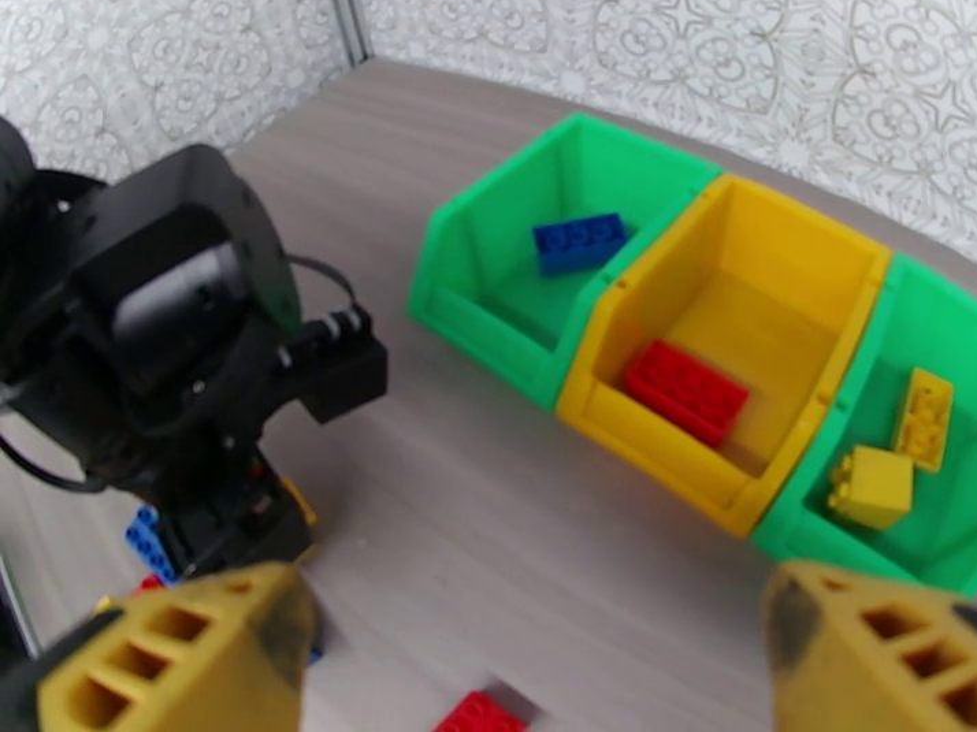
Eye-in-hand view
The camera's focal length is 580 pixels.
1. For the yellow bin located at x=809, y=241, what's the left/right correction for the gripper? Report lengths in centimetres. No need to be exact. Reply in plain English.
16 cm to the right to line up with the yellow bin located at x=809, y=241.
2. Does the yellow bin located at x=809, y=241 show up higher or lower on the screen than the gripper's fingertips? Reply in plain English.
In the picture, the yellow bin located at x=809, y=241 appears higher than the gripper's fingertips.
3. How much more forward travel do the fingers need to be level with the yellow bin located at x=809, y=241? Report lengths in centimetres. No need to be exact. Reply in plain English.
About 25 cm along the axis.
